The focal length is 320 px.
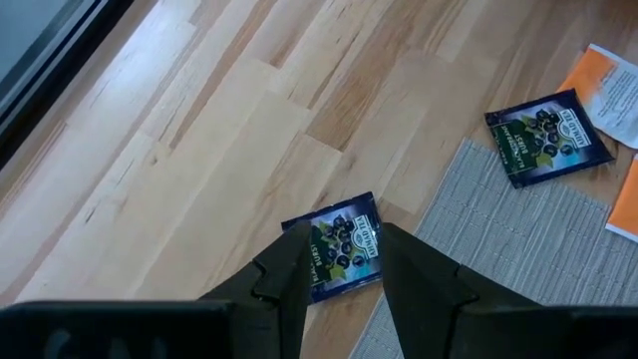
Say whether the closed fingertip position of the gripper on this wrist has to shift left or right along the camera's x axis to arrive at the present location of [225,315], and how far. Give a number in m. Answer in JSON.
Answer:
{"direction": "left", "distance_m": 0.020}

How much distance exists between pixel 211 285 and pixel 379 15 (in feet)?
0.915

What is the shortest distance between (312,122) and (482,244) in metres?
0.166

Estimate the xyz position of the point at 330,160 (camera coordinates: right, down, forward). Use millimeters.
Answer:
(8, -18, 269)

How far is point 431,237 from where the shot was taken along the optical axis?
244mm

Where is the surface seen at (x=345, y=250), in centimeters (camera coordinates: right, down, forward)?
(1.8, 5.1, 24.3)

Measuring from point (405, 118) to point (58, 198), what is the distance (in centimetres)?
31.2

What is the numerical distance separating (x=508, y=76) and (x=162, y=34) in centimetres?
32.5

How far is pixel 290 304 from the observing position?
0.066 metres

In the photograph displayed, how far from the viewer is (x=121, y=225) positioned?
0.894 feet

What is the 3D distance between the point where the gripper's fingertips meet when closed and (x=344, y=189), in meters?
0.152

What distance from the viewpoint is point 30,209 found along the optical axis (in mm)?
284

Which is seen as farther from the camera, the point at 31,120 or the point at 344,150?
the point at 31,120

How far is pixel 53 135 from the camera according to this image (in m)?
0.301

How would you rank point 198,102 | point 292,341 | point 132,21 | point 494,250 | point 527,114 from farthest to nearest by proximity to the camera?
1. point 132,21
2. point 198,102
3. point 527,114
4. point 494,250
5. point 292,341

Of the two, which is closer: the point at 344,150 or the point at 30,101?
the point at 344,150

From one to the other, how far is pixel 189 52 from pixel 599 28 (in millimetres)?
367

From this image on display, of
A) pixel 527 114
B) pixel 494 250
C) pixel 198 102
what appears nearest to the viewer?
pixel 494 250

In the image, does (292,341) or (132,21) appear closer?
(292,341)

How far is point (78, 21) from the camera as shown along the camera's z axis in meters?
0.313

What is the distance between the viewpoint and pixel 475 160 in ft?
0.839

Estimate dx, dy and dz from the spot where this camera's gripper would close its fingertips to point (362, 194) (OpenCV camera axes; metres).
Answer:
(0.022, -0.009, 0.146)

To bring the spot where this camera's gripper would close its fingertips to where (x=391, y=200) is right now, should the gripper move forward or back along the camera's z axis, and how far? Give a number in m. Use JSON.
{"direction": "forward", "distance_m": 0.145}

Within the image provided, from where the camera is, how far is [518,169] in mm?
248

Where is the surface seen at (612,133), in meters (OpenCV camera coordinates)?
(0.225, -0.038, 0.247)

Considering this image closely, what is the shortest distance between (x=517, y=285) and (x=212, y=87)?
29.9 cm

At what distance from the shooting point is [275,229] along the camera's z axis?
25.9cm
